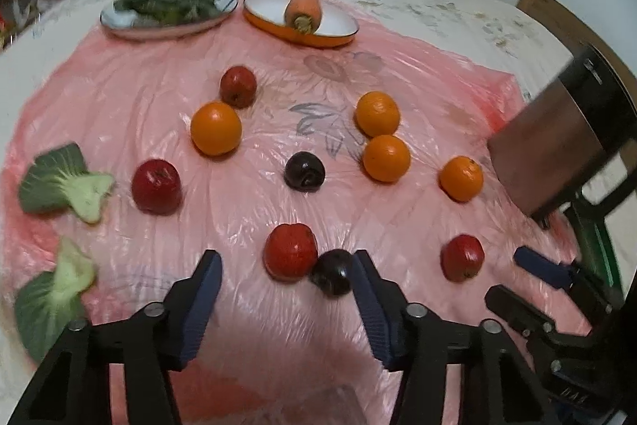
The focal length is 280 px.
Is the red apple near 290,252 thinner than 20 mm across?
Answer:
no
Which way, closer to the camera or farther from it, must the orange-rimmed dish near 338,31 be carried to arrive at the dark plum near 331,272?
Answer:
closer
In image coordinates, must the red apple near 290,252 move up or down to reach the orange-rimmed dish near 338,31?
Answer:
up
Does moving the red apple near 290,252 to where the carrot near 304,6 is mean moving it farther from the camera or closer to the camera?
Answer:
farther
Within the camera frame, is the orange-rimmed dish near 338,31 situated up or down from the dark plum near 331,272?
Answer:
up
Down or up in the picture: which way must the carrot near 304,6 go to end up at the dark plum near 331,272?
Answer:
down
